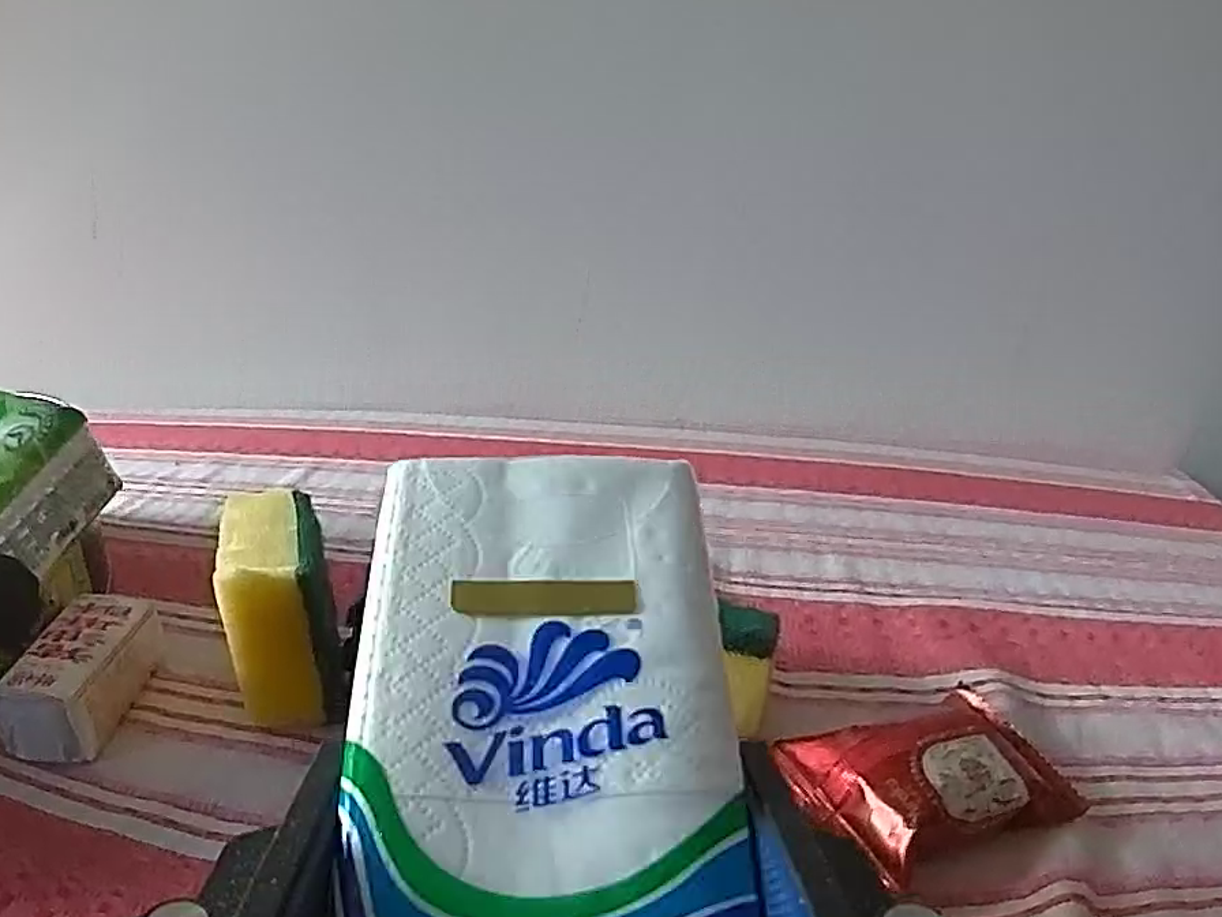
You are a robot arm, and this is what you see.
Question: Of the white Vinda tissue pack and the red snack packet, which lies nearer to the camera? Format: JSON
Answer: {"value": "white Vinda tissue pack"}

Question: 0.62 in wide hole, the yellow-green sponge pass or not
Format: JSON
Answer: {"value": false}

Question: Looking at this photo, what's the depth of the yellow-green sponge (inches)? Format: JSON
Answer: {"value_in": 8}

